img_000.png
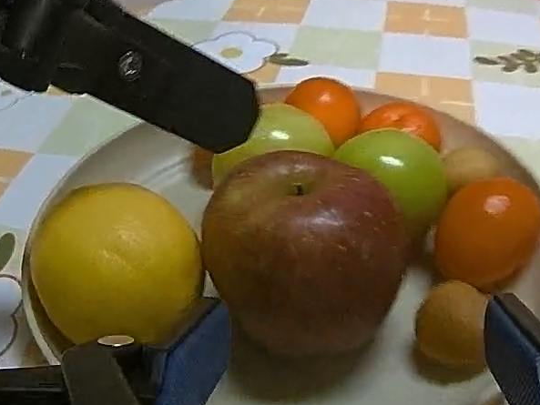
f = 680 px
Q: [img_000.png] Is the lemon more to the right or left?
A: left
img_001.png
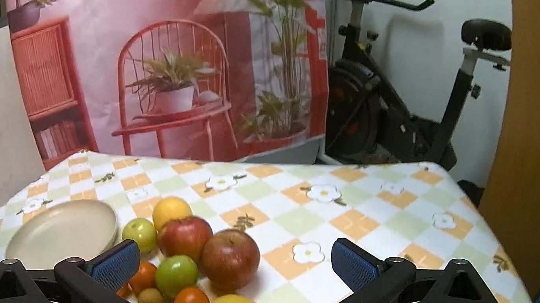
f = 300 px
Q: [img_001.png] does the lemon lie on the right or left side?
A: left
